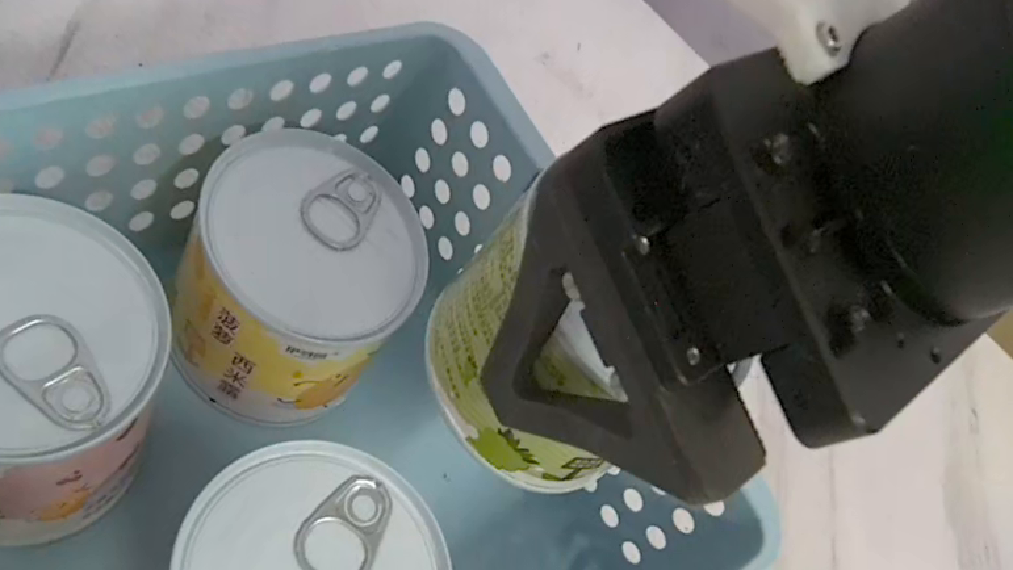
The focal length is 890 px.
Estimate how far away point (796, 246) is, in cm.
17.0
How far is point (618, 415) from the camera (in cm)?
21.0
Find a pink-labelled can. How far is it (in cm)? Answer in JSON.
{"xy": [7, 309], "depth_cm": 23.3}
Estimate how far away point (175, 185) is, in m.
0.30
